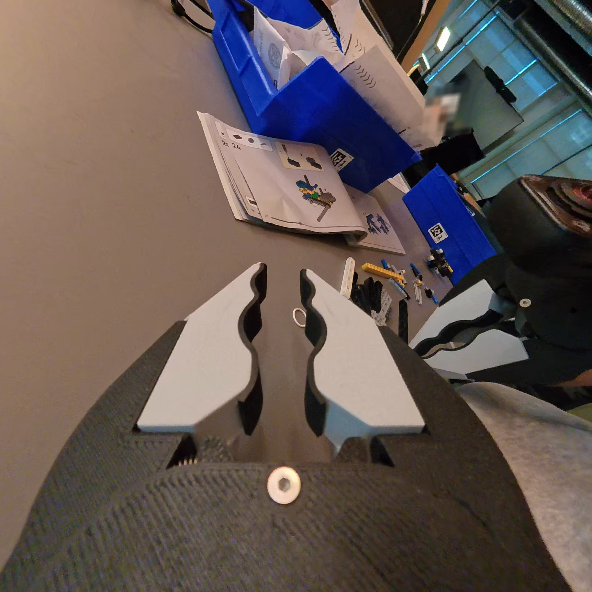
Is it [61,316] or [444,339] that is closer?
[61,316]

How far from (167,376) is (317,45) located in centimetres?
38.8

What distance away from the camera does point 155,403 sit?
67 millimetres

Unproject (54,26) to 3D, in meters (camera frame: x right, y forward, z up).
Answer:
(-0.168, 0.188, 0.187)

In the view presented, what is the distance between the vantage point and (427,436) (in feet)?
0.207

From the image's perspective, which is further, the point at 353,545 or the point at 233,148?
the point at 233,148

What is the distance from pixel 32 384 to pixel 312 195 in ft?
0.913

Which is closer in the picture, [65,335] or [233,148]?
[65,335]

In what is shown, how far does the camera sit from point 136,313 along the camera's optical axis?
13.8 cm

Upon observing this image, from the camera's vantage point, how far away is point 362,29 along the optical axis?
27.5cm

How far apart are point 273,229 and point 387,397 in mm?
212

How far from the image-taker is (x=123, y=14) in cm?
25.2

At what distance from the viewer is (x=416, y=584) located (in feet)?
0.132

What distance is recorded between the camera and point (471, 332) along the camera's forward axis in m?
0.238

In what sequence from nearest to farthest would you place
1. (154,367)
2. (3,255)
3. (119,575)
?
1. (119,575)
2. (154,367)
3. (3,255)

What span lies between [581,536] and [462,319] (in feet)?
0.433

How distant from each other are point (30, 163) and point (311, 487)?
191mm

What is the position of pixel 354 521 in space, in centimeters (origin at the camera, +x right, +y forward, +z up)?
(1.0, 4.6, -3.7)

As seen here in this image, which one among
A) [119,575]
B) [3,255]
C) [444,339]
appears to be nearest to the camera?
[119,575]

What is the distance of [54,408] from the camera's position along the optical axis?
10.1 centimetres

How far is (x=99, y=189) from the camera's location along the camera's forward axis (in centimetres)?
15.6

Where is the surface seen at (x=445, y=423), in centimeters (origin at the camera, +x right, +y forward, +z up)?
(3.5, 6.6, -3.0)

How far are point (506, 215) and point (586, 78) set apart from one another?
288.92 inches
